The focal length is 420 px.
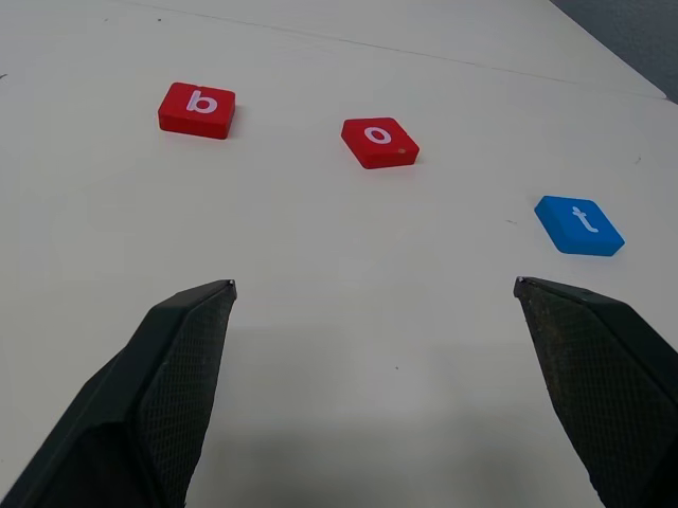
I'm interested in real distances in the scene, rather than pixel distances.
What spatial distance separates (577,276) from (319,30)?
24.1 centimetres

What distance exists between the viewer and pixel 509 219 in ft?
0.659

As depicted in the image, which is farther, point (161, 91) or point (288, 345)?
point (161, 91)

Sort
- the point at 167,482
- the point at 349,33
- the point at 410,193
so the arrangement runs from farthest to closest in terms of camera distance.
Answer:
1. the point at 349,33
2. the point at 410,193
3. the point at 167,482

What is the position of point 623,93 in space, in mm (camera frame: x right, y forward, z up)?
(258, 369, 143)

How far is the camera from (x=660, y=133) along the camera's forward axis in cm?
32.3

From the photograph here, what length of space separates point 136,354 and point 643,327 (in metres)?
0.084

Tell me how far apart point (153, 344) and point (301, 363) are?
0.059 meters

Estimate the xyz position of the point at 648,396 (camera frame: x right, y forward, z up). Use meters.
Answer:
(0.047, 0.061, -0.021)

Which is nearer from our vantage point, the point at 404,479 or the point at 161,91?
the point at 404,479

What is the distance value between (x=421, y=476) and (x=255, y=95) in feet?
0.631

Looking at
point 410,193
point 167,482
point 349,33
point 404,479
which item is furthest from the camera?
point 349,33

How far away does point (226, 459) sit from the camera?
0.094 metres

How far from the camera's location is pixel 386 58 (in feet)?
0.967

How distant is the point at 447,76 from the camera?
300mm

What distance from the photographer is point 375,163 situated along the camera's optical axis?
0.205 metres

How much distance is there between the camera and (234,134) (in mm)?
195

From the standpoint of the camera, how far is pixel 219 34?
10.36 inches

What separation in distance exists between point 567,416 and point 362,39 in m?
0.299

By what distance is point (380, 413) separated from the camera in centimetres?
12.0

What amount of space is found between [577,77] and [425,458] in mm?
384

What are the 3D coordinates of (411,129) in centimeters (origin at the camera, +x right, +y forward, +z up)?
(4.4, 23.7, 7.1)

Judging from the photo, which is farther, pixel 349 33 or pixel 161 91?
pixel 349 33
